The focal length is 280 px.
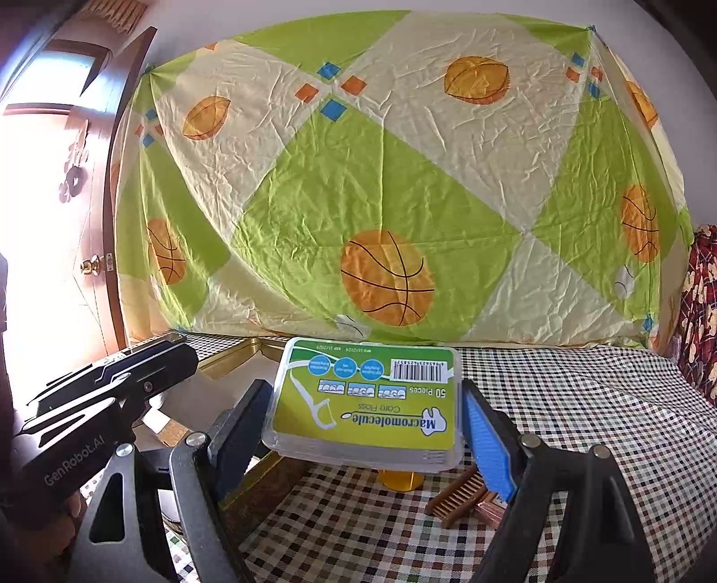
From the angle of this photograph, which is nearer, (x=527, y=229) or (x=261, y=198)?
(x=527, y=229)

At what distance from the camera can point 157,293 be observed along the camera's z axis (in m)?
0.56

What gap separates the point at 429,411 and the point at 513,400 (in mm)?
274

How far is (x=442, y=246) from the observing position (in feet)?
1.37

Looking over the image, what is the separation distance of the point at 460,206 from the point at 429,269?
116 mm

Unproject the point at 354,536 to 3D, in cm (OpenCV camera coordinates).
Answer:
(-0.5, 15.9, 14.4)

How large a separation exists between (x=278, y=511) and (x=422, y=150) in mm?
495

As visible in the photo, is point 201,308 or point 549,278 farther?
point 201,308

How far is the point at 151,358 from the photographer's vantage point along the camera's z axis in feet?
0.35

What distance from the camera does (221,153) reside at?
0.44m

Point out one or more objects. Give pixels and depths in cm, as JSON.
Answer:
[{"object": "basketball-print sheet", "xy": [395, 189], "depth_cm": 40.8}, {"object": "brown comb", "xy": [457, 493], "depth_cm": 16.4}, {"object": "floss box", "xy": [365, 399], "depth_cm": 10.0}]

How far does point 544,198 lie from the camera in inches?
14.27

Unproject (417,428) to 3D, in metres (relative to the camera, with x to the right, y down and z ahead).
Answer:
(0.020, 0.043, 0.092)

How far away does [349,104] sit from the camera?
1.262ft

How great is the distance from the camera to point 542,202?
36.5 centimetres

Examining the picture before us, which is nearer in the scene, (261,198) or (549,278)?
(549,278)

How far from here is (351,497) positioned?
0.18m

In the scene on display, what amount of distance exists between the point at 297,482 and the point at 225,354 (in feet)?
0.74
